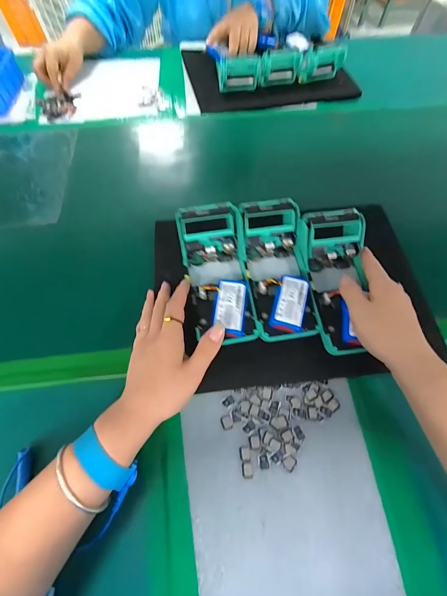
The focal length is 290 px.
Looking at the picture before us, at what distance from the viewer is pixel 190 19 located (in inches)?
27.11

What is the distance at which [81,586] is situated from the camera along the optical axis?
258mm

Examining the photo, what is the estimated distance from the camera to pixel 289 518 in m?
0.287

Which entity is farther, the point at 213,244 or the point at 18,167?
the point at 18,167

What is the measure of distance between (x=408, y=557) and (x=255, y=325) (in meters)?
0.262

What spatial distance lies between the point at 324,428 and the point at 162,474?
184mm

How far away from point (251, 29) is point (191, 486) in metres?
0.797

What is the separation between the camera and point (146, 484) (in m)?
0.299

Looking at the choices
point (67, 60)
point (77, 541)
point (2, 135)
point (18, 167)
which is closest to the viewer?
point (77, 541)

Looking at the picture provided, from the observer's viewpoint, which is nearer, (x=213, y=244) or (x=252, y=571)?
(x=252, y=571)

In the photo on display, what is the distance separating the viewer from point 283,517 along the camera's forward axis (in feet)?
0.941

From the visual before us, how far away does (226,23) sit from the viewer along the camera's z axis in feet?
1.878

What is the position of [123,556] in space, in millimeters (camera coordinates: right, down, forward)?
(-93, 243, 271)

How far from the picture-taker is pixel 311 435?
31.8cm

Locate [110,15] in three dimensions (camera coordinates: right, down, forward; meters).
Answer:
(-0.260, -0.649, 0.665)

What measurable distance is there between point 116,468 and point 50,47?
77.3 cm

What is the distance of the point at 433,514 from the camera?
29.0cm

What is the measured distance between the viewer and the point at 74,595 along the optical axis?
0.255 m

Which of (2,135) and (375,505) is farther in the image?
(2,135)

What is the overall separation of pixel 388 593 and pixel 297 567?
8.3 centimetres

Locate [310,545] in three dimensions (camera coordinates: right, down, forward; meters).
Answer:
(0.083, 0.236, 0.276)

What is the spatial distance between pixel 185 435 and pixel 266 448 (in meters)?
0.089

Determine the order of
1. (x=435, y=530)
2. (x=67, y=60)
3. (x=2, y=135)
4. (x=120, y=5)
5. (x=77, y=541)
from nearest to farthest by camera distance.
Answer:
(x=77, y=541)
(x=435, y=530)
(x=2, y=135)
(x=67, y=60)
(x=120, y=5)
